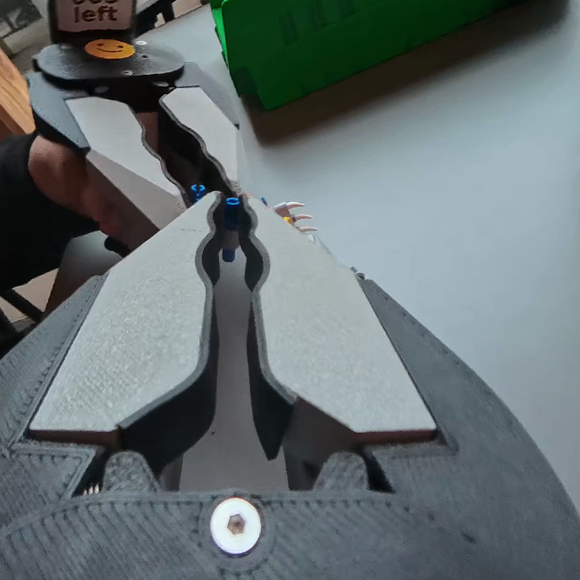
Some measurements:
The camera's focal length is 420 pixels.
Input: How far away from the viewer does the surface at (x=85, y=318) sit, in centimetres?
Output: Approximately 8.1 cm
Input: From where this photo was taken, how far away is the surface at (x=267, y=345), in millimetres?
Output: Approximately 80 mm
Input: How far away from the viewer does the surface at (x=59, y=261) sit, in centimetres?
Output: Approximately 33.5 cm
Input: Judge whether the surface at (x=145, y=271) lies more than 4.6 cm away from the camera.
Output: Yes
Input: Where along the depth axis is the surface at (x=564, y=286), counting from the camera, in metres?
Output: Approximately 0.201 m
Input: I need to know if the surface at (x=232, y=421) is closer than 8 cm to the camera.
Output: No
